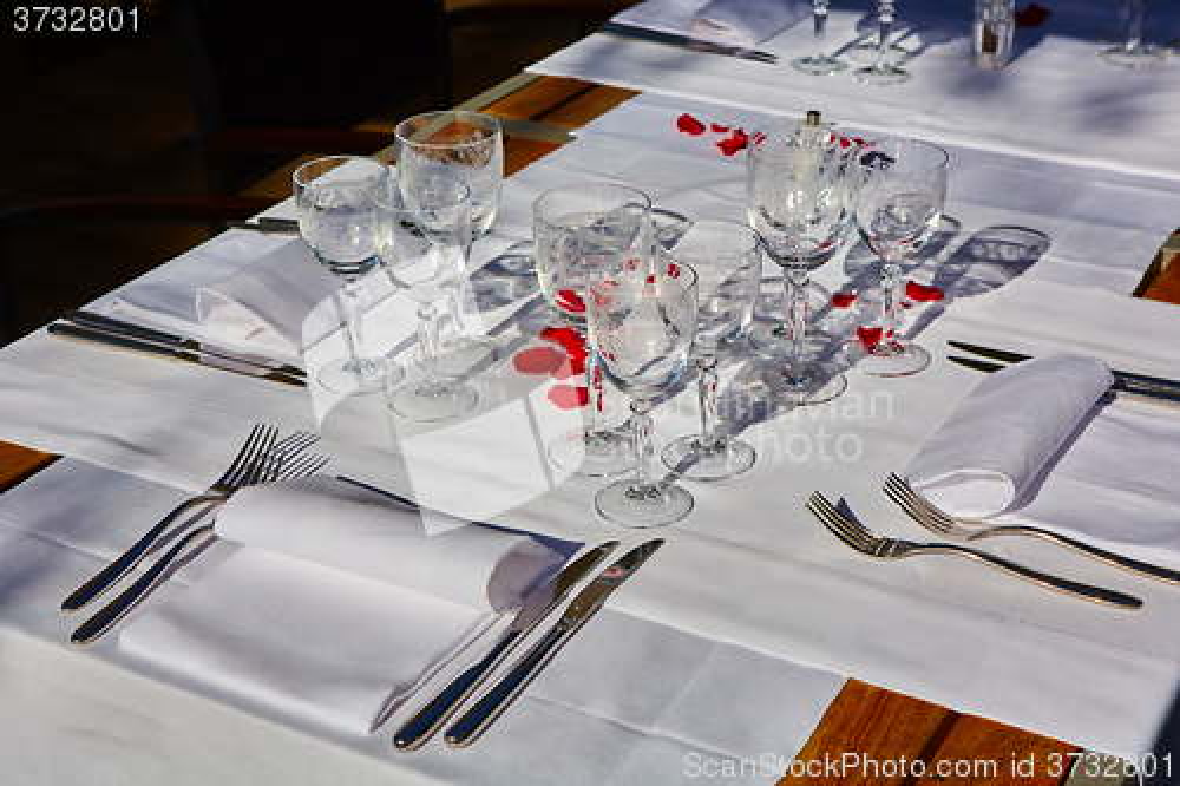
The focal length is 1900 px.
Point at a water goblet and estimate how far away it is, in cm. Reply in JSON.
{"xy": [565, 289], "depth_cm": 115.1}
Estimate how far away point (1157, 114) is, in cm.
161.6
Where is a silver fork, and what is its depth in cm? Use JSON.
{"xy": [952, 548], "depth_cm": 104.2}
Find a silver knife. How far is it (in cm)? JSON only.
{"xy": [173, 352], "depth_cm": 125.5}
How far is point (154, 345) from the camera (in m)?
1.26
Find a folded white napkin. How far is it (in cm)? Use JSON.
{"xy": [336, 600], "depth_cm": 101.4}
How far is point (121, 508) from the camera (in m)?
1.10
